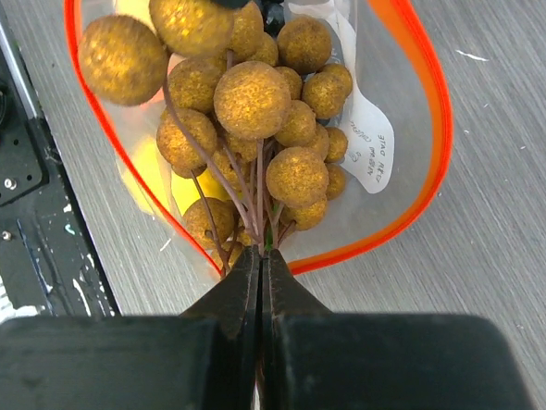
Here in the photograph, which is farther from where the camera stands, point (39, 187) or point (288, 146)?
point (39, 187)

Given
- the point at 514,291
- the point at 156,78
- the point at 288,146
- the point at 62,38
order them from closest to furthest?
the point at 156,78 → the point at 288,146 → the point at 514,291 → the point at 62,38

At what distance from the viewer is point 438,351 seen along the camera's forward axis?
33 mm

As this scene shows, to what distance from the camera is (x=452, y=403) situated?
0.098 ft

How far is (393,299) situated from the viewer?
29.7cm

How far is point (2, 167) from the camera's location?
1.184ft

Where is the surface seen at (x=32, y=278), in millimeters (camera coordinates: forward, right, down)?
(356, -241, 73)

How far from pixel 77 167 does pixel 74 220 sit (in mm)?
52

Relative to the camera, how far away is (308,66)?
17.4 cm

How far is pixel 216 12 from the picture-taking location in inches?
3.47

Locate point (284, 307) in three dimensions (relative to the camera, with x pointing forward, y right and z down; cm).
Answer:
(8.4, 0.3, 2.4)

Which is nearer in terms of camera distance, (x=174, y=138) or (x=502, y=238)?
(x=174, y=138)

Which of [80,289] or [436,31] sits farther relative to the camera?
[80,289]

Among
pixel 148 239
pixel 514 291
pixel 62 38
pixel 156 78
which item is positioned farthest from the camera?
pixel 62 38

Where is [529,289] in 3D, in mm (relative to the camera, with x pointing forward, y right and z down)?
(279, 198, 65)

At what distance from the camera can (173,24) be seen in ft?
0.29

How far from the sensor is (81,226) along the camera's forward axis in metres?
0.35

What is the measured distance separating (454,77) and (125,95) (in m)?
0.28

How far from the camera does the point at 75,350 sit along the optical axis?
32 millimetres

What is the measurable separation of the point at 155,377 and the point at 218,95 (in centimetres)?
10.5

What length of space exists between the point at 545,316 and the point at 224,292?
0.29 metres

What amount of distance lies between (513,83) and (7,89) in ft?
1.53

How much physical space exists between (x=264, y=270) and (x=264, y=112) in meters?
0.05
